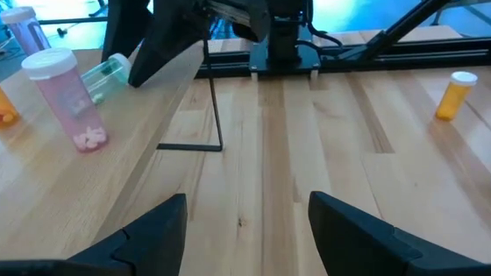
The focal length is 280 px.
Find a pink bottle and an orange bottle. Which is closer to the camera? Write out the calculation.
Pink bottle: at (69, 100), depth ≈ 16.4 cm
Orange bottle: at (455, 95), depth ≈ 37.1 cm
Comparison: 16.4 < 37.1
Closer to the camera: pink bottle
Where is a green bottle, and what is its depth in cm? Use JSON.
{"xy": [109, 74], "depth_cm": 23.0}
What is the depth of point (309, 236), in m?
0.288
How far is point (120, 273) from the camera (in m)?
0.054
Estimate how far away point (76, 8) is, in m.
3.847
